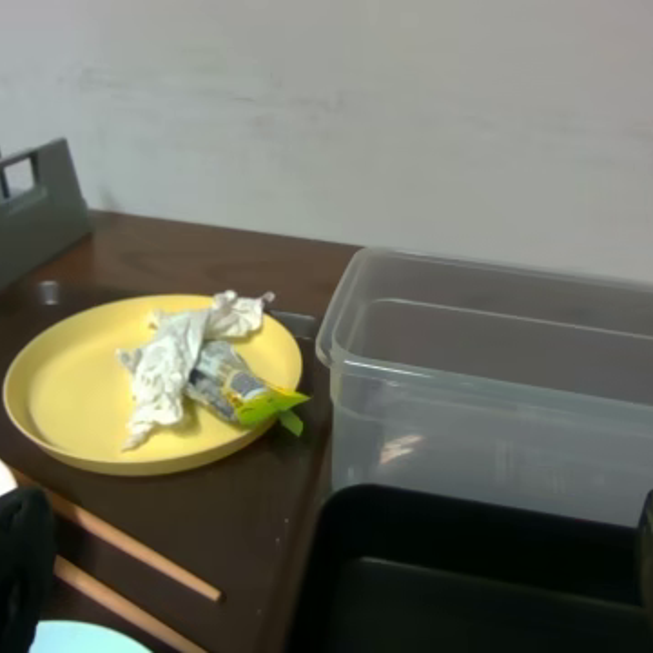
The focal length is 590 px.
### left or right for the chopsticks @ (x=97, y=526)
The answer is left.

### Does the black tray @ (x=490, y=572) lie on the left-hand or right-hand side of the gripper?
The black tray @ (x=490, y=572)? right.

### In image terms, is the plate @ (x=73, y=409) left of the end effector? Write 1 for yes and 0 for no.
1

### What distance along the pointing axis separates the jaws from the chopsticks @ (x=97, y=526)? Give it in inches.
It's 6.0 in.

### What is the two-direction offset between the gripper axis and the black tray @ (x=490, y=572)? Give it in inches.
To line the gripper up with the black tray @ (x=490, y=572) in its own frame, it should move 2.8 in to the right and 6.0 in down.

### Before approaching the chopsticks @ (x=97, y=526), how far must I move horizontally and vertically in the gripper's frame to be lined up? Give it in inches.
Shift 4.8 in to the left and 5.6 in down.

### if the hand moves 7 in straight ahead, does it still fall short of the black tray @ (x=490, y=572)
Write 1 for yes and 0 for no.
0

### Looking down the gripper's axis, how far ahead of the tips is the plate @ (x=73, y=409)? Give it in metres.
Approx. 0.239 m.

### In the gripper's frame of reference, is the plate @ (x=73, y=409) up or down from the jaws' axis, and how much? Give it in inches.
The gripper's vertical error to the plate @ (x=73, y=409), expressed in its own frame, is 5.1 in down.

